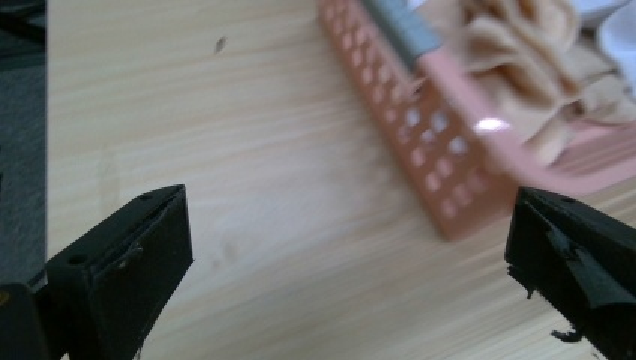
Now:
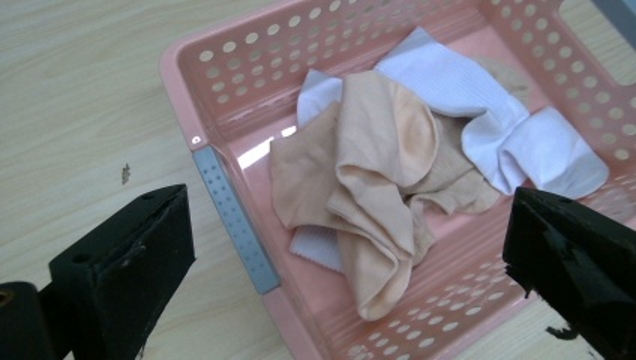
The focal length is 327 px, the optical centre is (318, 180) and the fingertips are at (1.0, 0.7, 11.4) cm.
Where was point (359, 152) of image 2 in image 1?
out of view
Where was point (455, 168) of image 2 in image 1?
[592, 64]
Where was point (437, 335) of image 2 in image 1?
out of view
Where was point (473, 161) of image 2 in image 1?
[614, 58]
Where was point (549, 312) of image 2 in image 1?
out of view
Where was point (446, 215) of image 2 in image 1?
[582, 118]
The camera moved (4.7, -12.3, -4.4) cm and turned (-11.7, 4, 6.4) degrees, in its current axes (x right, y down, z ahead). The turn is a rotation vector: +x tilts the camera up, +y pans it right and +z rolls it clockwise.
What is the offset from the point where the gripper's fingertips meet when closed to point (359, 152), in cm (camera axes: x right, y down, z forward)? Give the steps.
In image 1: out of view, so can't triangulate
Estimated depth ~ 18.9 cm
Right of the camera = (x - centre x) * depth / focal length = (359 - 318) * 18.9 / 327 = 2.4 cm
Down from the camera = (y - centre y) * depth / focal length = (152 - 180) * 18.9 / 327 = -1.6 cm
Offset = (right, down, depth) - fingertips = (2.4, -1.6, 18.9) - (1.0, 0.7, 11.4) = (1.4, -2.3, 7.5) cm
Between the fingers? no
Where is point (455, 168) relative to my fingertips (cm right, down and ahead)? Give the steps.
In image 1: (592, 64)
Lens distortion: small
With the camera's turn undone = (592, 64) rotated by (11.7, -4, -6.4) degrees = (563, -41)
Disparity in y = -41 - 168 = -209 px
Pixels from centre = -41 - 180 = -221 px
Depth = (focal length * move down - pixels from centre * move ahead) / disparity = (327 * (-12.3) - (-221) * (-4.4)) / (-209) = (-4022.1 - 972.4) / (-209) = -4994.5 / (-209) = 23.9 cm
Right of the camera = (x - centre x) * depth / focal length = (455 - 318) * 23.9 / 327 = 10.0 cm
Down from the camera = (y - centre y) * depth / focal length = (168 - 180) * 23.9 / 327 = -0.9 cm
Offset = (right, down, depth) - fingertips = (10.0, -0.9, 23.9) - (1.0, 0.7, 11.4) = (9.0, -1.6, 12.5) cm
Between the fingers? no
